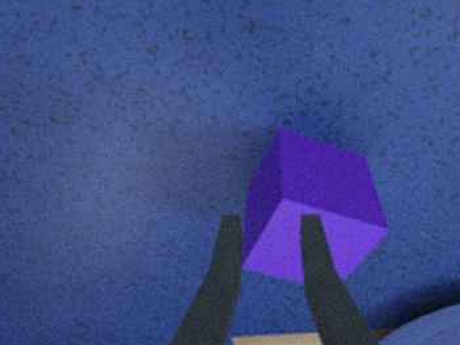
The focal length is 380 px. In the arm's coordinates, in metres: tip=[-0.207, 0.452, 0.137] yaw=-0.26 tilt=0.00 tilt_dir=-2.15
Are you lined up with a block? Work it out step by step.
Block: pixel (310, 188)
Spot straight below the gripper: (269, 113)
Error right in the image: about 0.017 m
Error up in the image: about -0.013 m
Image right, in the arm's axes = (cos(yaw), sin(yaw)) = (cos(-0.26), sin(-0.26)) = (0.966, -0.257)
Image up, in the arm's axes = (-sin(yaw), cos(yaw)) = (0.257, 0.966)
Move = error right * image right + error up * image up = 0.017 * (0.966, -0.257) + (-0.013) * (0.257, 0.966) = (0.013, -0.017) m
Target = tip + move = (-0.207, 0.452) + (0.013, -0.017) = (-0.194, 0.435) m
Length of the move = sqrt(0.013^2 + (-0.017)^2) = 0.021 m
Lined up (within 0.02 m)? 0.021 >= 0.02, so no
